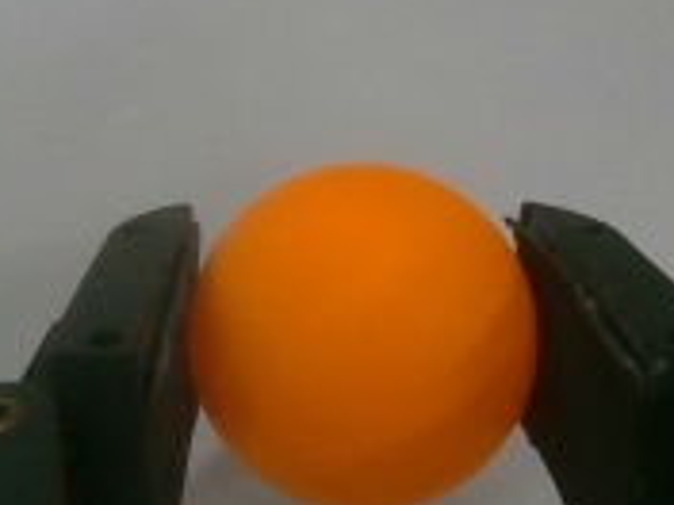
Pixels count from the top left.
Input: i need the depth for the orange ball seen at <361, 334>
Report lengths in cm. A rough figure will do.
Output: 7
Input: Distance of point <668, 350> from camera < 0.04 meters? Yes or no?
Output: No
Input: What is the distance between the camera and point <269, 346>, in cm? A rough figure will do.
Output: 8
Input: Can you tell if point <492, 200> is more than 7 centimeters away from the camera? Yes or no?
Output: Yes
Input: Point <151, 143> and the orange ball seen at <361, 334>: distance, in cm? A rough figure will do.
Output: 11
